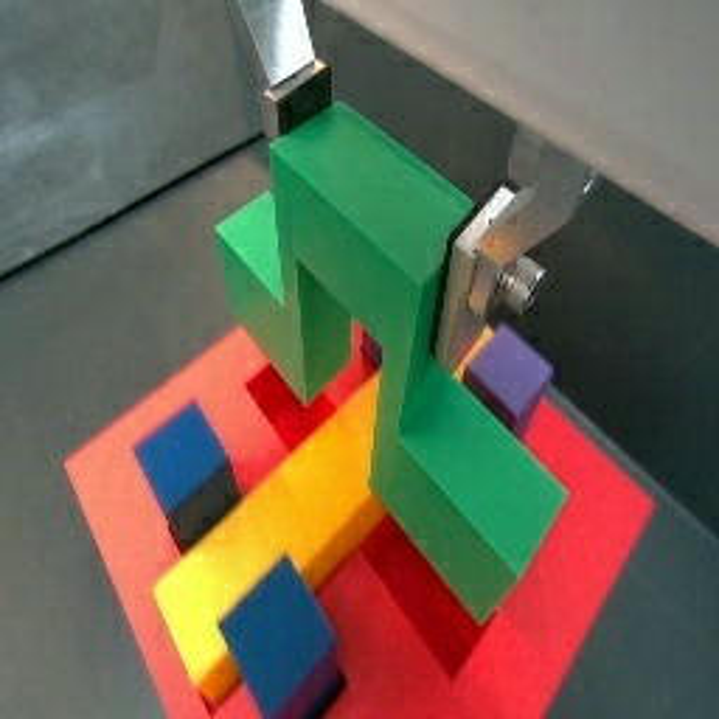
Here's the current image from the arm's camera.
1. Measure the straight-line distance from the spot at (153, 304) to the spot at (655, 400). Answer in cm. Just the number.
38.2
2. Is the spot at (706, 301) nearer the camera than the spot at (144, 74) is? Yes or no?
yes
3. Report the depth value at the spot at (153, 304). Answer in cm. Just the number.
37.1
4. Does the gap between the lens and the spot at (23, 198) exceed 83 cm? Yes or no?
no
5. Next: the spot at (655, 400) or the spot at (335, 563), which is closer to the camera?
spot at (335, 563)
6. Now find how far the spot at (335, 563) is from the spot at (23, 198). Answer in cm. Just the number.
37.9
7. What is the depth value of the spot at (35, 484) in cm? Just the number.
29.0
